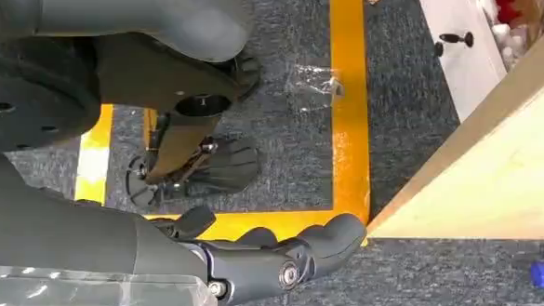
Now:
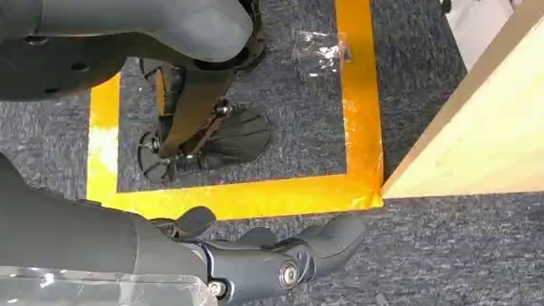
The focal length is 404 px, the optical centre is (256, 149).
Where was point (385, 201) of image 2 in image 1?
[369, 240]
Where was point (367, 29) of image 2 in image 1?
[361, 66]
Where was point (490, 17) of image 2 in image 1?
[480, 64]
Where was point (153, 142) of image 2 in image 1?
[141, 169]
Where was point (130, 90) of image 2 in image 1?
[123, 113]
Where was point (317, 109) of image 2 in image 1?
[307, 143]
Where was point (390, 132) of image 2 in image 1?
[377, 171]
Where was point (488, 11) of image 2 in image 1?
[478, 59]
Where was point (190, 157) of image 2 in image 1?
[177, 185]
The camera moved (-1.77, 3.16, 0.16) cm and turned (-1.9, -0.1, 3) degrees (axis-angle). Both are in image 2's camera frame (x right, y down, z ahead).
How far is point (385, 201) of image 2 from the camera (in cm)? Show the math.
In image 1: (369, 240)
Lens distortion: small
Corrected for the turn = (369, 240) rotated by (1.9, 0.1, -3) degrees = (373, 220)
Shift in y = 220 - 201 = 19 px
Pixels from centre = 220 - 149 = 71 px
Depth = (focal length * move down - pixels from centre * move ahead) / shift = (404 * 3.16 - 71 * 0.16) / 19 = (1276.64 - 11.36) / 19 = 1265.28 / 19 = 66.6 cm
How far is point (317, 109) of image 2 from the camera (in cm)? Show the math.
In image 1: (307, 143)
Lens distortion: small
Corrected for the turn = (307, 143) rotated by (1.9, 0.1, -3) degrees = (307, 127)
Shift in y = 127 - 109 = 18 px
Pixels from centre = 127 - 149 = -22 px
Depth = (focal length * move down - pixels from centre * move ahead) / shift = (404 * 3.16 - (-22) * 0.16) / 18 = (1276.64 - (-3.52)) / 18 = 1280.16 / 18 = 71.1 cm
